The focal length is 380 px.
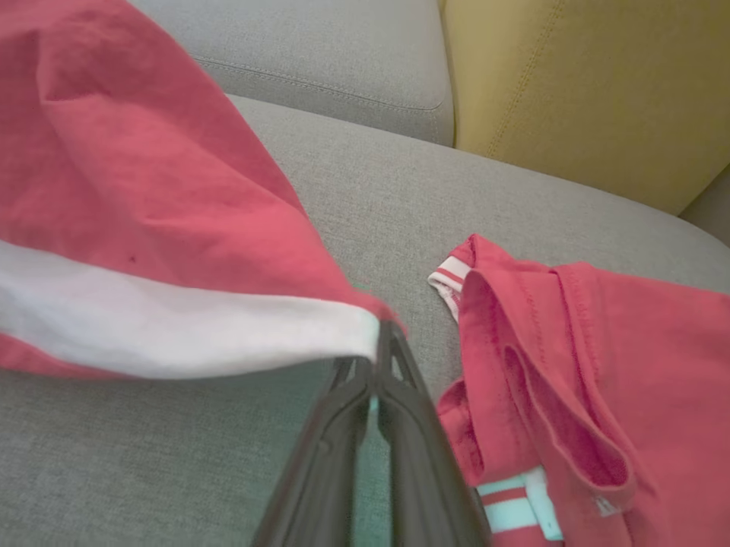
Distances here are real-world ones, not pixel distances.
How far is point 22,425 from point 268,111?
280 millimetres

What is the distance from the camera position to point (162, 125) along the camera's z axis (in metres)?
0.13

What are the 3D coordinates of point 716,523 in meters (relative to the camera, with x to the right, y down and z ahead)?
(0.122, 0.086, 0.115)

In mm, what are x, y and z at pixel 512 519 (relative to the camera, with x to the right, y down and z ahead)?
(51, 84, 120)

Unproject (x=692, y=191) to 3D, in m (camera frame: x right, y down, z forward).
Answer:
(0.415, -0.105, 0.467)

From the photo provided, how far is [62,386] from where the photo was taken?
0.443 feet

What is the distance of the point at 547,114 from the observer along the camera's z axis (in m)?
0.43

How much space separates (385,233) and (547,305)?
0.346 ft

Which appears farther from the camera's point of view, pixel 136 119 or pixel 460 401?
pixel 460 401

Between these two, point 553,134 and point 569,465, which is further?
point 553,134

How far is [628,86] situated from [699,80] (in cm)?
6.9

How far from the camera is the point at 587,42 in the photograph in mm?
377

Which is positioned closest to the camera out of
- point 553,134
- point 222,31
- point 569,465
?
point 569,465

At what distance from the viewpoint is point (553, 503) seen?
0.12m

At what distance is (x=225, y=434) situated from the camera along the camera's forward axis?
13.4 cm

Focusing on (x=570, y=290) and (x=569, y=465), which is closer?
(x=569, y=465)

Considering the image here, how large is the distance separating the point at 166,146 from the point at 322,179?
0.453 feet

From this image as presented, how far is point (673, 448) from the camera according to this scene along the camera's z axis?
0.427 ft

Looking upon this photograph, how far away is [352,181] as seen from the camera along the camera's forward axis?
26.1cm

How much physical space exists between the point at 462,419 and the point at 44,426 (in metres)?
0.15

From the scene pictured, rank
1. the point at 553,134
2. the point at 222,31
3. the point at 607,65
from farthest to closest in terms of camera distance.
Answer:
the point at 222,31
the point at 553,134
the point at 607,65

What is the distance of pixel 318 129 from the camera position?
318mm
